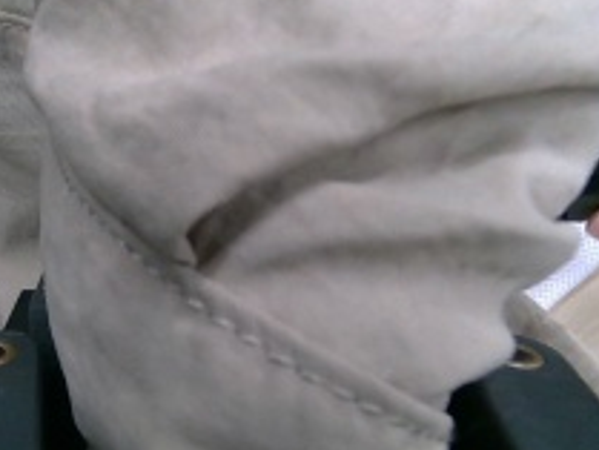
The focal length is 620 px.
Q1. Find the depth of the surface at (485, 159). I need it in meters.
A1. 0.065 meters

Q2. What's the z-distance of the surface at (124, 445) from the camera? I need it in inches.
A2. 2.5 inches

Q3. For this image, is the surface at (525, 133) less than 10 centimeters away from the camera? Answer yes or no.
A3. Yes

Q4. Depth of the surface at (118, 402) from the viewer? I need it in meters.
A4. 0.064 meters

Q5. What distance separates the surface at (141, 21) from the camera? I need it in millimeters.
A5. 61 millimeters

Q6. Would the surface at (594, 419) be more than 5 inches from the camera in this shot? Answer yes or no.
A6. No

